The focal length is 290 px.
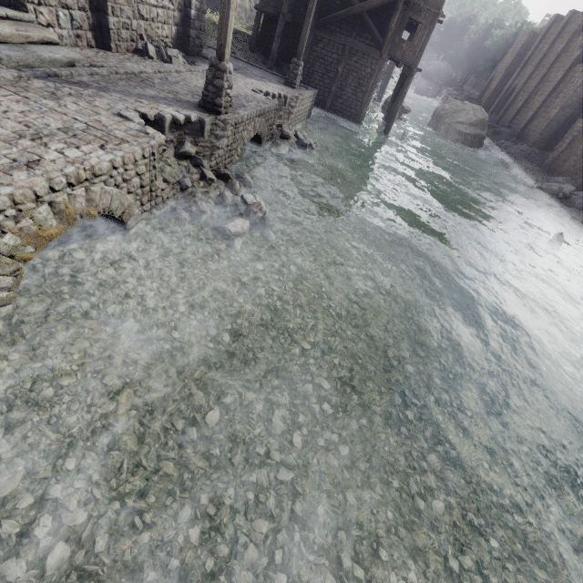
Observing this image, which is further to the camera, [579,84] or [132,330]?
[579,84]

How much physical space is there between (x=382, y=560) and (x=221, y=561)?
2.17m

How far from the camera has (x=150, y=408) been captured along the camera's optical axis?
4.21 m

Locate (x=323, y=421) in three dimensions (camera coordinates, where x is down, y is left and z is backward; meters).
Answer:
(2.25, -0.56, -5.05)

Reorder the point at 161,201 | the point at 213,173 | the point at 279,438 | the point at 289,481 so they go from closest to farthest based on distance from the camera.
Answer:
the point at 289,481, the point at 279,438, the point at 161,201, the point at 213,173

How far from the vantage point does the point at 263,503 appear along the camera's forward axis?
393 cm

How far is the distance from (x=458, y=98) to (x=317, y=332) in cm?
7094

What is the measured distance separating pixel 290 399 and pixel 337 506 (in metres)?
1.65

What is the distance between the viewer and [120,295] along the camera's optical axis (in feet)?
17.1

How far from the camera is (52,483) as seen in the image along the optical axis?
131 inches

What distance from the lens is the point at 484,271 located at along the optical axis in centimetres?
1183

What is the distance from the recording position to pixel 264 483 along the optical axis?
13.4 ft

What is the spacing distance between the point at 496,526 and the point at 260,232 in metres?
7.74

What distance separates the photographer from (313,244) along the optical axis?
888 centimetres

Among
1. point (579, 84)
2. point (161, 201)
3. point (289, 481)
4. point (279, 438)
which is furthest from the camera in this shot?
point (579, 84)

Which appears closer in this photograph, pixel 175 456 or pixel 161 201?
pixel 175 456

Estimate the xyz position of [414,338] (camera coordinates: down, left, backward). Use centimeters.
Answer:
(120, -314, -746)

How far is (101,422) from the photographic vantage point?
12.7ft

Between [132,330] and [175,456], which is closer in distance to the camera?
[175,456]

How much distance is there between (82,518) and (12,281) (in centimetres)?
328

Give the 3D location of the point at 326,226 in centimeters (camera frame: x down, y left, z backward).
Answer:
(-223, -120, -998)

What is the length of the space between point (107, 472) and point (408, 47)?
25417 mm

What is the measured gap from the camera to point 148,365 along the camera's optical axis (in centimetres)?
461
